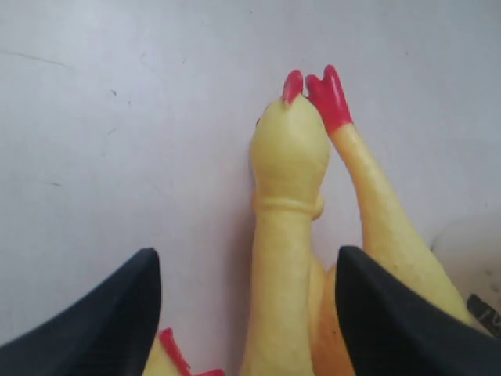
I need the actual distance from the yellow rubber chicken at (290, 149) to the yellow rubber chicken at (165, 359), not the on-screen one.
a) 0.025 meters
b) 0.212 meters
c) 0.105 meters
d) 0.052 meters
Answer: c
